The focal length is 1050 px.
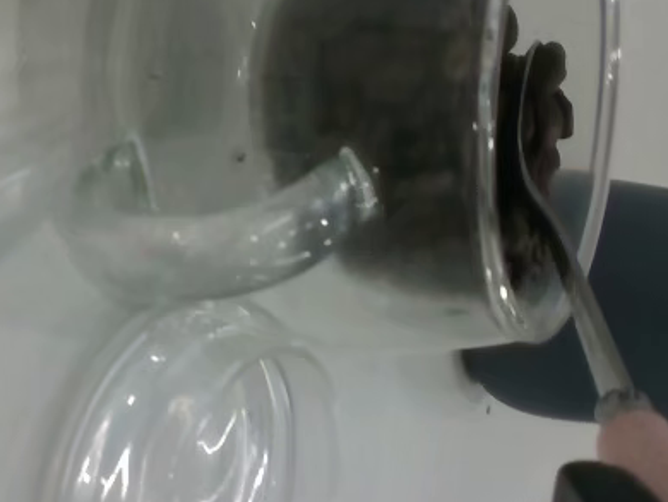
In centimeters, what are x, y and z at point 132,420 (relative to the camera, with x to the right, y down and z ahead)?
(-4.2, 3.6, 21.6)

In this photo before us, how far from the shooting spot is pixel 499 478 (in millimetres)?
470

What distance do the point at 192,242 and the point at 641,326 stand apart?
24.5 centimetres

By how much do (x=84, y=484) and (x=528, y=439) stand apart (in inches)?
13.34

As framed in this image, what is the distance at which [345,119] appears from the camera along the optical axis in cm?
16.4

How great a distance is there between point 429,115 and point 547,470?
0.424 metres

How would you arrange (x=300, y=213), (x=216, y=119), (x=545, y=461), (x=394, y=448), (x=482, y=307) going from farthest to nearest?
(x=545, y=461), (x=394, y=448), (x=216, y=119), (x=482, y=307), (x=300, y=213)

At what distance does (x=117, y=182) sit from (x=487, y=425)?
0.291 meters

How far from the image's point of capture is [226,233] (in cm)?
14.3

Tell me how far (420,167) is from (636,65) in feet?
1.645

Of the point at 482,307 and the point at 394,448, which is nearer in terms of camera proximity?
the point at 482,307

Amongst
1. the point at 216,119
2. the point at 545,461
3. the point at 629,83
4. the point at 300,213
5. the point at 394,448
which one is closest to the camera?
the point at 300,213

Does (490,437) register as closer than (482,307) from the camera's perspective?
No

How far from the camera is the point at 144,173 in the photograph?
0.200 m

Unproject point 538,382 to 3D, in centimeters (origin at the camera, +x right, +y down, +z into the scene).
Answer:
(7.2, 4.7, 37.8)

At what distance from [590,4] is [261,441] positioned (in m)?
0.129

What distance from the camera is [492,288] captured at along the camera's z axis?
16.8cm

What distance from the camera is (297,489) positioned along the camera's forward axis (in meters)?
0.290

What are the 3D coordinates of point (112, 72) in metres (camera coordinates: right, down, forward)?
(-0.041, -0.033, 0.196)

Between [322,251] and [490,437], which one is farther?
[490,437]

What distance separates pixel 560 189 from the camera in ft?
0.721

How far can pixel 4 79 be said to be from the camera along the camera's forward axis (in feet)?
0.574

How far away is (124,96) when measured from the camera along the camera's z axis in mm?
198
